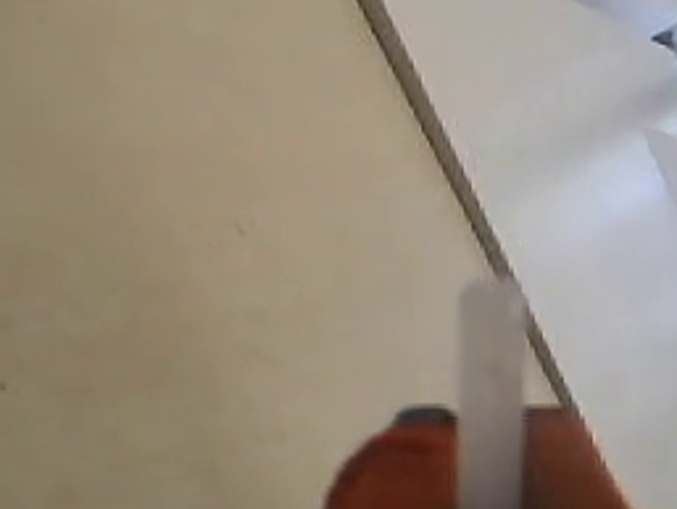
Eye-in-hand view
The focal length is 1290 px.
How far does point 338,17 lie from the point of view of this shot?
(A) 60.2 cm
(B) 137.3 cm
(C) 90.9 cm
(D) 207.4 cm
(C) 90.9 cm

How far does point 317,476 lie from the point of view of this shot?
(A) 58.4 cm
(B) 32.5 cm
(A) 58.4 cm

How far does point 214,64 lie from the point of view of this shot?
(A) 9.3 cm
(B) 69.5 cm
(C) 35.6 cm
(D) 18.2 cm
(B) 69.5 cm

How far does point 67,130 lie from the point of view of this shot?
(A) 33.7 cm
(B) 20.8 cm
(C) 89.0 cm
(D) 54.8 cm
(D) 54.8 cm

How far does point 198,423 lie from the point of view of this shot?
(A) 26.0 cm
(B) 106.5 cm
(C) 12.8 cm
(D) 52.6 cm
(D) 52.6 cm

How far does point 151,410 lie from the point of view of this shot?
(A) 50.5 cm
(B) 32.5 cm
(A) 50.5 cm

